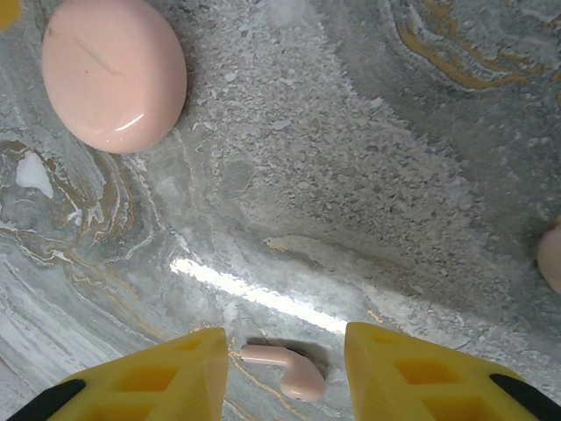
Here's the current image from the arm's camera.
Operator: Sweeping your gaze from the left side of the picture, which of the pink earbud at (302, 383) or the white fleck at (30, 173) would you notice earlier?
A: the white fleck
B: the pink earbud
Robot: A
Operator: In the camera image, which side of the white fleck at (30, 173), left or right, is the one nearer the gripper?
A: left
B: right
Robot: B
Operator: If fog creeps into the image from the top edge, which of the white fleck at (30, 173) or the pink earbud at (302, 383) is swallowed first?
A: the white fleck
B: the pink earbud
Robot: A
